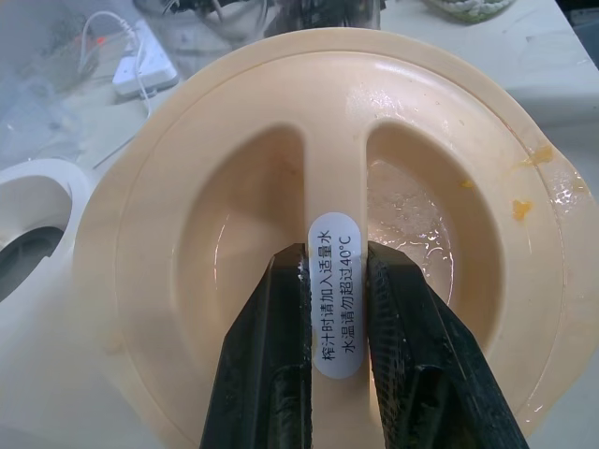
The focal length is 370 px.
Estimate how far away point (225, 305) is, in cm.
11.1
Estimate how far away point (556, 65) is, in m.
0.332
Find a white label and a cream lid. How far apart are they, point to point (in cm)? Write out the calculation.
White label: at (335, 299), depth ~ 8.7 cm
Cream lid: at (234, 188), depth ~ 10.8 cm
Gap in the image plane ~ 4.0 cm
Depth gap = 10.8 - 8.7 = 2.1 cm
Total distance = sqrt(gap in the image plane**2 + depth gap**2) = sqrt(4.0**2 + 2.1**2) = 4.5 cm
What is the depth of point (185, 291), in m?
0.099
